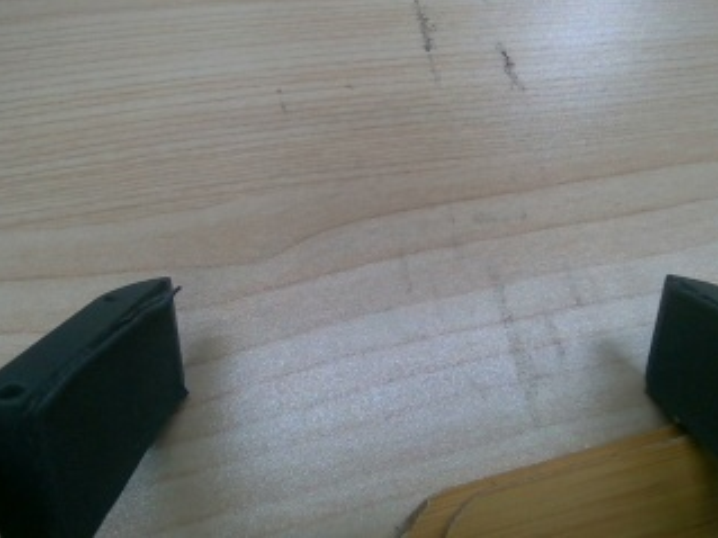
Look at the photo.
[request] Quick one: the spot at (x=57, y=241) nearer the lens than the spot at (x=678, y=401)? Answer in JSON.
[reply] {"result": false}
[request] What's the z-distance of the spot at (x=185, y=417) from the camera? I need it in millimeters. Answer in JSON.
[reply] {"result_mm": 97}
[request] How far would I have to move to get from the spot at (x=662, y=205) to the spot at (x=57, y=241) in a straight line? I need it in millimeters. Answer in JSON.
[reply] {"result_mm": 145}
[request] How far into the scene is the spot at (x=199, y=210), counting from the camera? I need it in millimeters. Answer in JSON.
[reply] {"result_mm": 118}
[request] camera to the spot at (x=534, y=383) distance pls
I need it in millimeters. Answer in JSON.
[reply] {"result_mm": 99}
